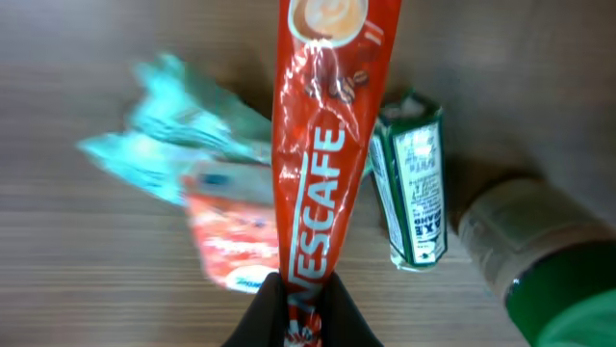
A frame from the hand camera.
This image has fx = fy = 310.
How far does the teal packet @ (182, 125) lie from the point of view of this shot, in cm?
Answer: 12.9 centimetres
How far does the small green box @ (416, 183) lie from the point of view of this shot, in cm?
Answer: 15.9 centimetres
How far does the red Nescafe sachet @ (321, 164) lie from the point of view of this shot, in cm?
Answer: 6.4 centimetres
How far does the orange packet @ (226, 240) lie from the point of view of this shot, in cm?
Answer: 14.4 centimetres
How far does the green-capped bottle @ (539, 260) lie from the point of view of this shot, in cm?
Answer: 15.0 centimetres
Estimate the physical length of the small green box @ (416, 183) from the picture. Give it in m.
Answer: 0.105 metres
